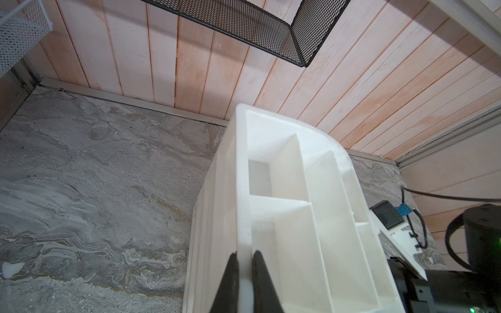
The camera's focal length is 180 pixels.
The camera depth at the white organizer @ [280, 202] is 15.7 centimeters.
Measured against the claw, the white organizer @ [280, 202] lies right.
